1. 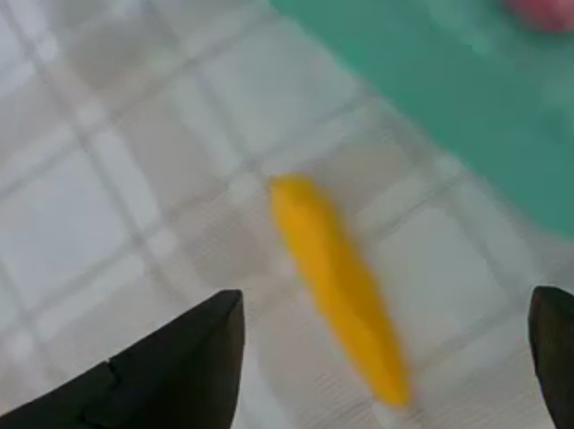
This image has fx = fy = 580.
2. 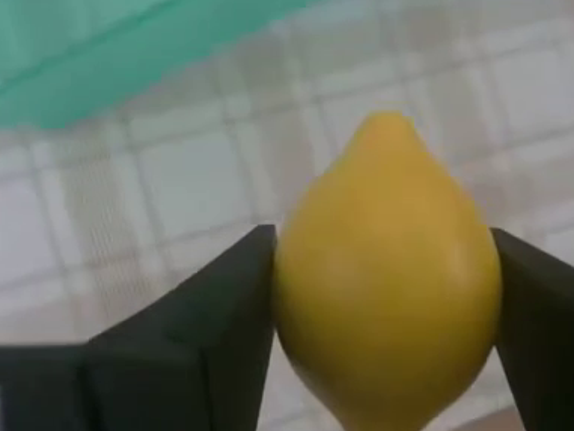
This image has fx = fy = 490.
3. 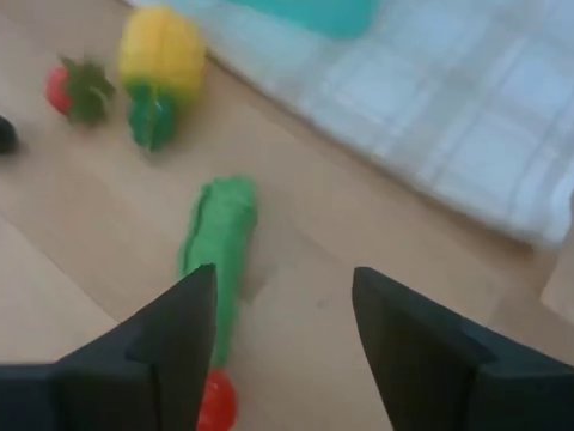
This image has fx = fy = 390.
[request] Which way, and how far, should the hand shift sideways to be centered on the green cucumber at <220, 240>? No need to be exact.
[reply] 1 inch to the left
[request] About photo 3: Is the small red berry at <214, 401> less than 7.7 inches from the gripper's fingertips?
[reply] Yep
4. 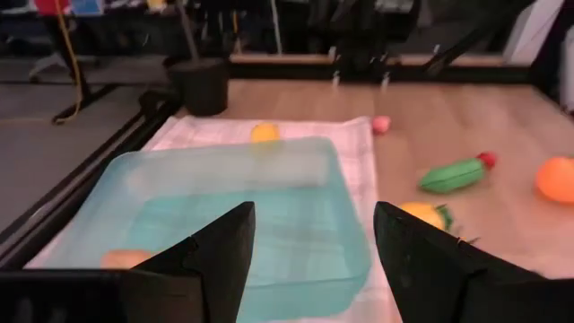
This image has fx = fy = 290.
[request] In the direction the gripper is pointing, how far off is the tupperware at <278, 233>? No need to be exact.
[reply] 7 inches
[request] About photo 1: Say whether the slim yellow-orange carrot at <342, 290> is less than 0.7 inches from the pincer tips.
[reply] Nope
